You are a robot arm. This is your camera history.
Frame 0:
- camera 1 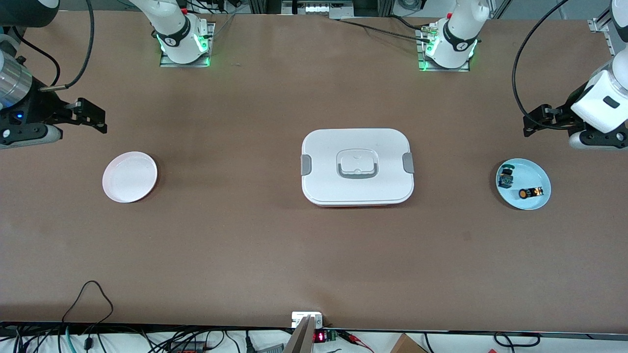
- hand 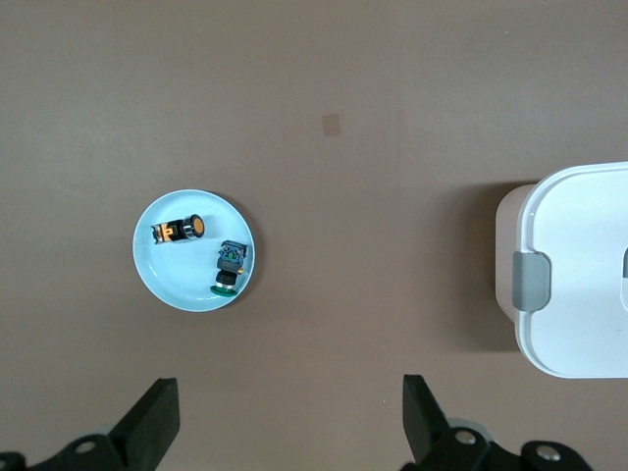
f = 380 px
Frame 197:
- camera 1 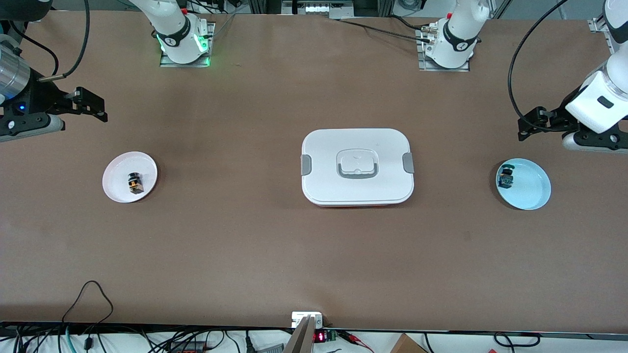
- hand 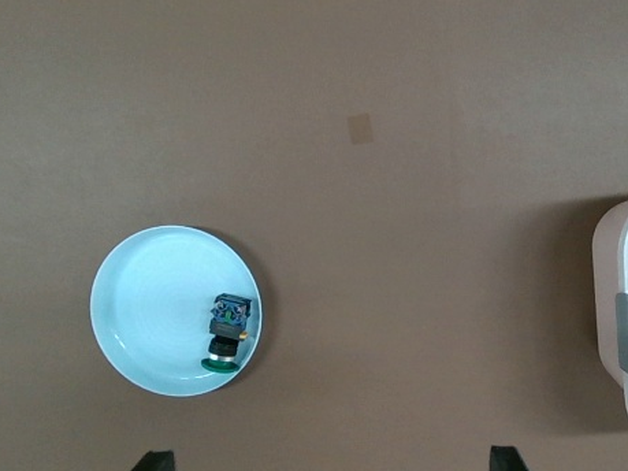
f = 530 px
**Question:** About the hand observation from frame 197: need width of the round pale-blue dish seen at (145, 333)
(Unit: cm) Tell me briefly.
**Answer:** Approximately 18.3 cm.

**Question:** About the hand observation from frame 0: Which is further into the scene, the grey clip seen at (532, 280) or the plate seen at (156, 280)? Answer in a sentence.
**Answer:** The farther one is the plate.

